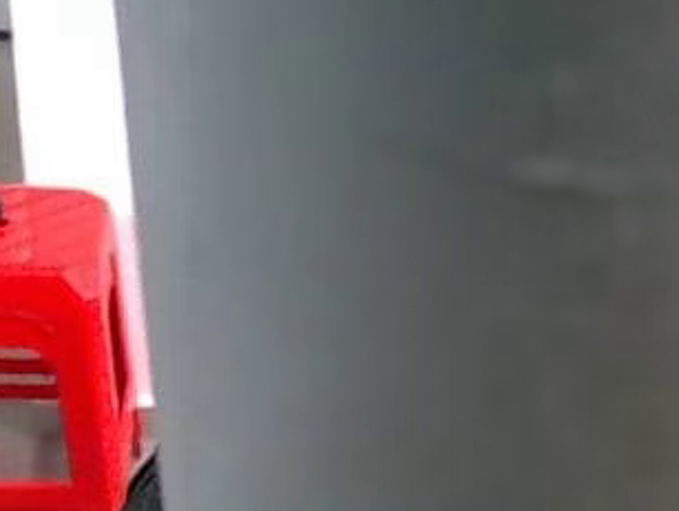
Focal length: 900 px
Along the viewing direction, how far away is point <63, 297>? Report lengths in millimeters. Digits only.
913
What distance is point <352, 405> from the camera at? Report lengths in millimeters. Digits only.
48
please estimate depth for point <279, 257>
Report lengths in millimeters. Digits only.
47
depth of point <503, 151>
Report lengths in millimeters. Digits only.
42
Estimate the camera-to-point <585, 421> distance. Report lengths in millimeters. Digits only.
45
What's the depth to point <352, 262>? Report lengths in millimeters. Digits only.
45
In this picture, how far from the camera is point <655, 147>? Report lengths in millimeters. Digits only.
41
